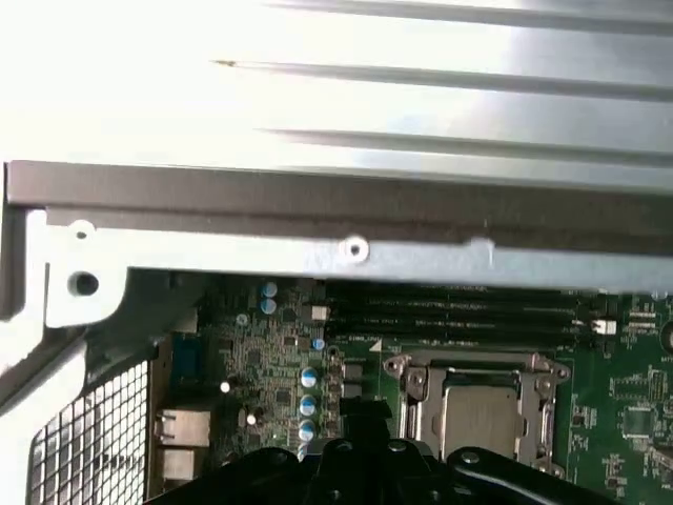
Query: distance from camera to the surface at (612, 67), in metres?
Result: 0.242 m
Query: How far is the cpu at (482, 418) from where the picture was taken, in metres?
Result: 0.220 m
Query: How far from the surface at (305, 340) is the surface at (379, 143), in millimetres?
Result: 121 mm
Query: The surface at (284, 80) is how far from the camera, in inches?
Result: 9.4 in
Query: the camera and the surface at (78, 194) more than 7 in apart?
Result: no
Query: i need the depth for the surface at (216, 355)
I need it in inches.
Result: 8.8 in
